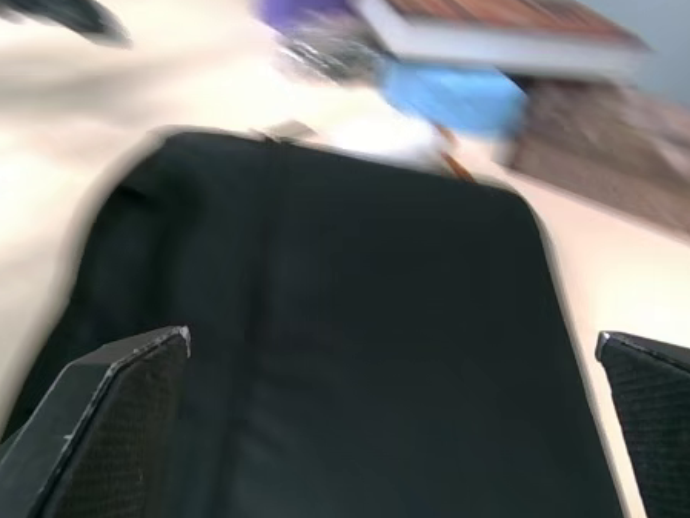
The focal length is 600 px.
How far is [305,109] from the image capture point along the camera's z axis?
1.908 ft

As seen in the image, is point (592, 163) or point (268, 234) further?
point (592, 163)

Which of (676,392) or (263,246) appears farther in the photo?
(263,246)

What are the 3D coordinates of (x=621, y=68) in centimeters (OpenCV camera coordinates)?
(28.8, -19.8, 63.9)

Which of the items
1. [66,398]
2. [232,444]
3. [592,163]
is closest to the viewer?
[66,398]

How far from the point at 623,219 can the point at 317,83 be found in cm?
32.2

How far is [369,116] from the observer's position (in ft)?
1.959

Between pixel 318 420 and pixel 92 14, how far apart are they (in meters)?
0.326

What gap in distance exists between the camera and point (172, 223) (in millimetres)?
355

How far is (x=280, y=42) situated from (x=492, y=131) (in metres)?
0.263

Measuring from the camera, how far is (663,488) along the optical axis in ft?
0.276

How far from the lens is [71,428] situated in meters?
0.065

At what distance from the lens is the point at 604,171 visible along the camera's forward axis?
0.530 meters

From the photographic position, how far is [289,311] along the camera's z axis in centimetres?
32.2

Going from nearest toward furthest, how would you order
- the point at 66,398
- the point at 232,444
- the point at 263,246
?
the point at 66,398 < the point at 232,444 < the point at 263,246

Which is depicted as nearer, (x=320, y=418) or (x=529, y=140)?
(x=320, y=418)

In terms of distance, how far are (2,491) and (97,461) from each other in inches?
0.40

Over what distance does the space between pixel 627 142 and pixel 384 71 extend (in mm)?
249

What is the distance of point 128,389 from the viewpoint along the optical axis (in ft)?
0.251

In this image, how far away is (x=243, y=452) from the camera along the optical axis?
0.834 feet

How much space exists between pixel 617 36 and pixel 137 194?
1.694 feet

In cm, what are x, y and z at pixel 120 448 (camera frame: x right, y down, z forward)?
(-2.8, 2.3, 7.3)

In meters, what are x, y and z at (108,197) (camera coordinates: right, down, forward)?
(-0.137, -0.035, 0.351)
